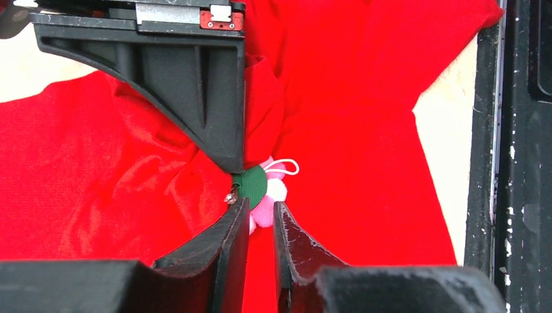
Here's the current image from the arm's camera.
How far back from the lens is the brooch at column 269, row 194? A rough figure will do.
~0.20 meters.
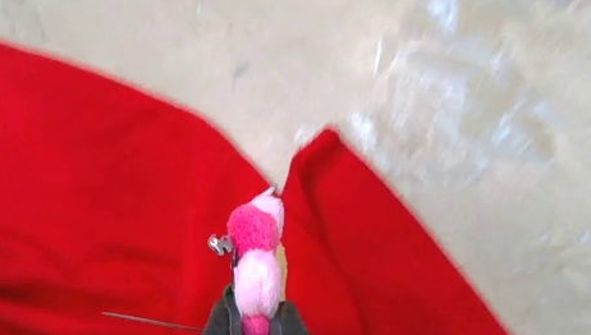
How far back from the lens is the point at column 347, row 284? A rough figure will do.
~0.24 meters.
